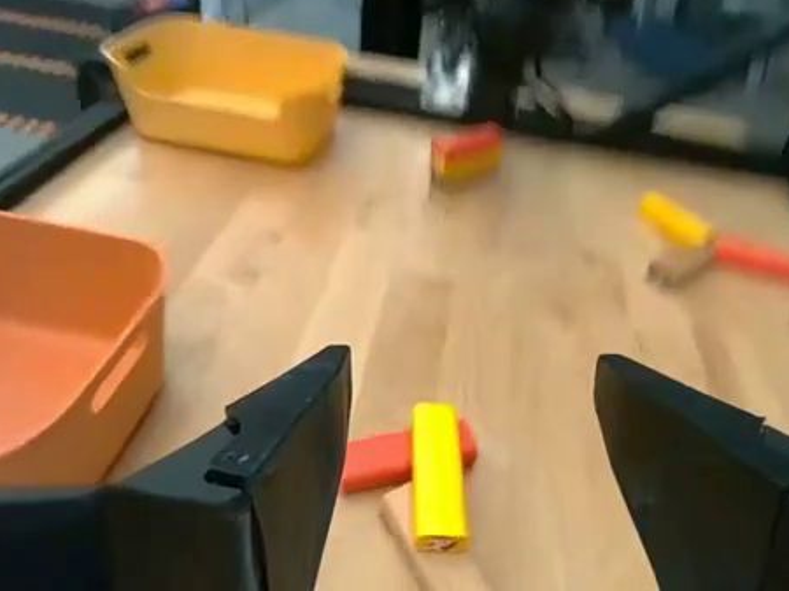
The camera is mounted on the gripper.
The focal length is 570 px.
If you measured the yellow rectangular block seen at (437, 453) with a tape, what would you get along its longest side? 7.4 cm
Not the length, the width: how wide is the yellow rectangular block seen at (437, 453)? 2.4 cm
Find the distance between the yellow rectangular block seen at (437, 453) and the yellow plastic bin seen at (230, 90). 50.3 cm
